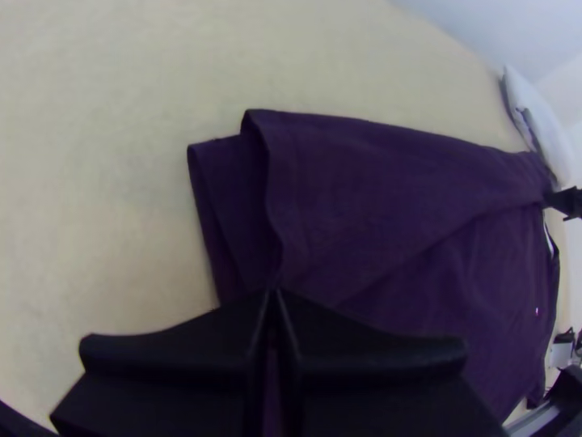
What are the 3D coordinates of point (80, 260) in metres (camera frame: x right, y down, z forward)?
(-0.107, 0.021, 0.111)

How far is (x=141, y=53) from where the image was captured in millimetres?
149

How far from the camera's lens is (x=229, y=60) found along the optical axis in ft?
0.572

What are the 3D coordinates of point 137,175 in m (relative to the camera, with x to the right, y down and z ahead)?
(-0.083, -0.024, 0.133)

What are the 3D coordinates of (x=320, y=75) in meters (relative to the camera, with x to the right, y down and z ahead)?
(0.025, -0.115, 0.205)

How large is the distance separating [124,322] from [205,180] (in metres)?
0.086

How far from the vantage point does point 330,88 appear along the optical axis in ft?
0.672

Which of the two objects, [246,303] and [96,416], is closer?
[96,416]

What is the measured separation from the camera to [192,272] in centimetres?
13.4

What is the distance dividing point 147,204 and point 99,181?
0.105ft

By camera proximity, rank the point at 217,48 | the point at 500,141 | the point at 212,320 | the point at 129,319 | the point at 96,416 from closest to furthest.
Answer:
the point at 96,416 < the point at 212,320 < the point at 129,319 < the point at 217,48 < the point at 500,141

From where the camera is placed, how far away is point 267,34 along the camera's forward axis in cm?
19.6

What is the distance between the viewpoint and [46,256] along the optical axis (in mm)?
103

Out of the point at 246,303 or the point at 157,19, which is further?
the point at 157,19

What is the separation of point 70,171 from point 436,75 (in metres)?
0.399

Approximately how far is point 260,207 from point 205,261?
0.133 ft

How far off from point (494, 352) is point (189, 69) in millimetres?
358

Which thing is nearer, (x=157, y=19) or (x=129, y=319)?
(x=129, y=319)

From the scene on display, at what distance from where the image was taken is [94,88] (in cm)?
13.1

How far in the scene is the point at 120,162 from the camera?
0.130 m

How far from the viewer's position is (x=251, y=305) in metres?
0.080

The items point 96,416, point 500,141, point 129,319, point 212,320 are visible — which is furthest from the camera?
point 500,141

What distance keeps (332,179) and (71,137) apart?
16.0 cm
